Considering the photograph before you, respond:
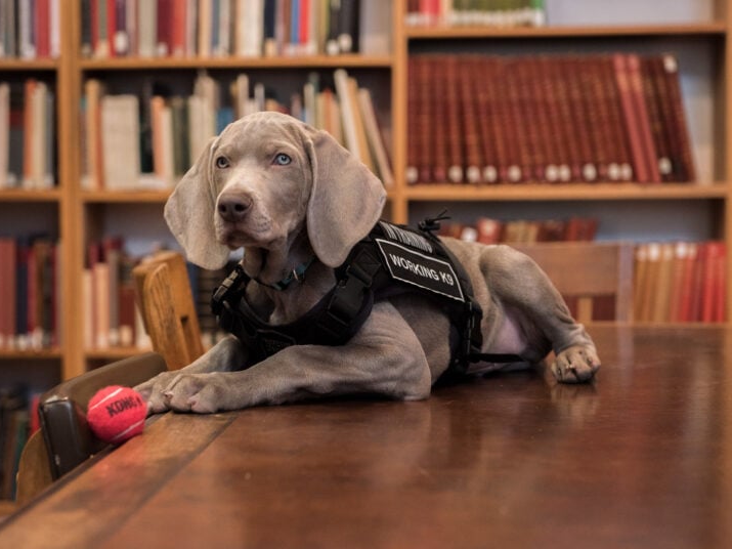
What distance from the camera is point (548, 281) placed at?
167cm

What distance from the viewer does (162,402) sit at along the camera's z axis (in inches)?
46.0

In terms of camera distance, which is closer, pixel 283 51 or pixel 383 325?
pixel 383 325

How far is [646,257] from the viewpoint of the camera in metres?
3.08

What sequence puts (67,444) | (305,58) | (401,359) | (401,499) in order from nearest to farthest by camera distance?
(401,499), (67,444), (401,359), (305,58)

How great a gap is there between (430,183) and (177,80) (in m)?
1.06

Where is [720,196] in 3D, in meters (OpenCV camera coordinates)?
(1.16, -0.26, 3.06)

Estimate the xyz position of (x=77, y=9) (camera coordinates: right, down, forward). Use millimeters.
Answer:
(-970, -889, 3120)

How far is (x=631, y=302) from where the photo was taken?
2.32m

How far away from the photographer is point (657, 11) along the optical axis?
11.0 feet

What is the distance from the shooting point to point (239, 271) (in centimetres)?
143

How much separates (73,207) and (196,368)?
1994mm

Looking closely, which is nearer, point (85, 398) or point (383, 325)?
point (85, 398)

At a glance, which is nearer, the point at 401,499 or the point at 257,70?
the point at 401,499

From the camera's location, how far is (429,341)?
149cm

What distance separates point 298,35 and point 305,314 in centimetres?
199

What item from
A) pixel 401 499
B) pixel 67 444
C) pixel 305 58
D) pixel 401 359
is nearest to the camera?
pixel 401 499

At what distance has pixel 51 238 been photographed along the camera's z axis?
11.4 feet

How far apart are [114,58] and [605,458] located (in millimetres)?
2623

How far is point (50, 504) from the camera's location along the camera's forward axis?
73 centimetres

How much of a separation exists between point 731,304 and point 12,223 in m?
2.60

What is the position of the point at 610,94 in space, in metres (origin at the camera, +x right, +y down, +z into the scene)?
(0.81, -0.59, 3.08)

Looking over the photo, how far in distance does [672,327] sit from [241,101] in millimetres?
1621
